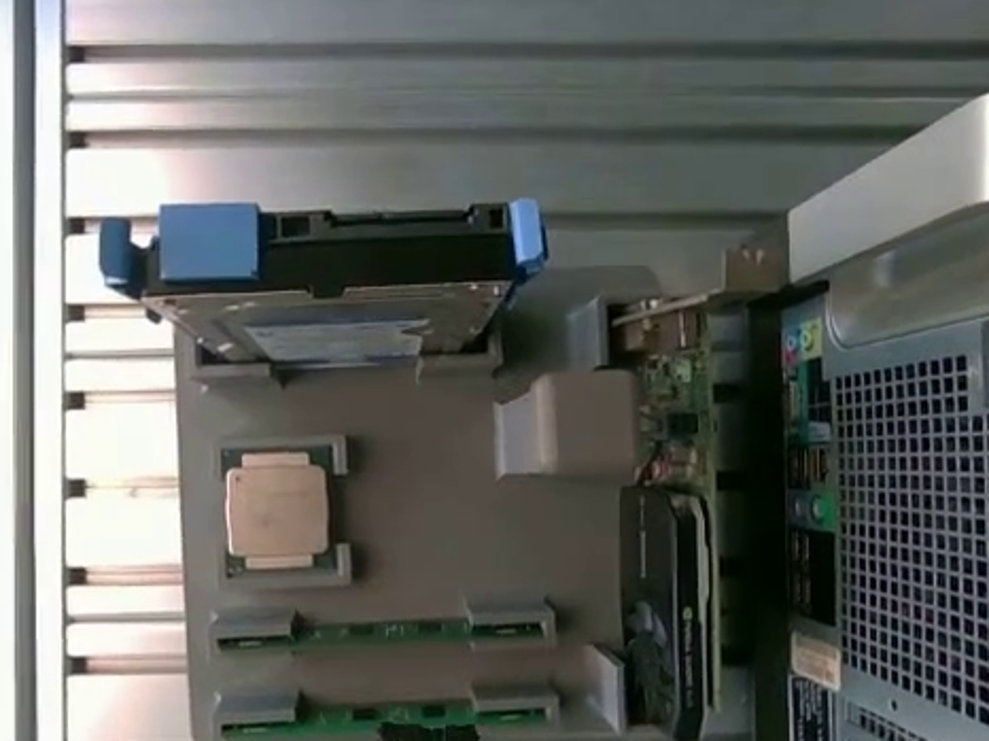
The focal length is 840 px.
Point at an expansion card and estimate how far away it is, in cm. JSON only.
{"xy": [667, 561], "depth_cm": 30.4}
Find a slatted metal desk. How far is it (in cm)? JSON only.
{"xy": [457, 52], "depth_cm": 38.7}
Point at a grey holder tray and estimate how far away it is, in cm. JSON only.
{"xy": [561, 436], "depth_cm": 23.6}
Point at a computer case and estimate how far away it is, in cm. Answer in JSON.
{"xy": [943, 521], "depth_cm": 26.7}
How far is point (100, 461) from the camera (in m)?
0.38
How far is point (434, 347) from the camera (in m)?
0.33
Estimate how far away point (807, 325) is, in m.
0.34
